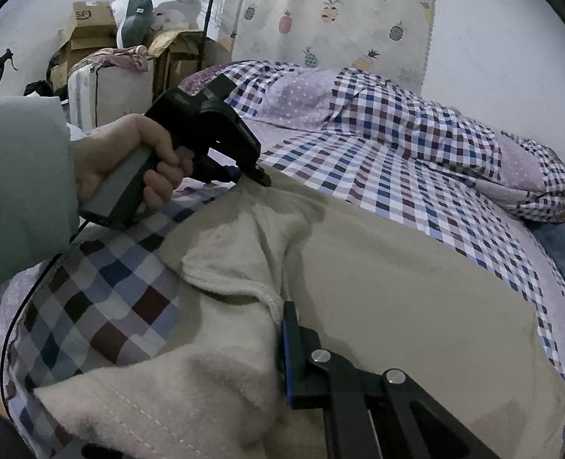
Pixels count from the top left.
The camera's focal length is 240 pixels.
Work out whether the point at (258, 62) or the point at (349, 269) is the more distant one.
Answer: Comparing the point at (258, 62) with the point at (349, 269), the object at greater depth is the point at (258, 62).
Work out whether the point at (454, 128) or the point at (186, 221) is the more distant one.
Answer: Comparing the point at (454, 128) with the point at (186, 221), the object at greater depth is the point at (454, 128).
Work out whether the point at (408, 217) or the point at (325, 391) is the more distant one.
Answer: Comparing the point at (408, 217) with the point at (325, 391), the object at greater depth is the point at (408, 217).
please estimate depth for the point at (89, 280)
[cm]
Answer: The camera's distance to the point at (89, 280) comes out to 15.4 cm.
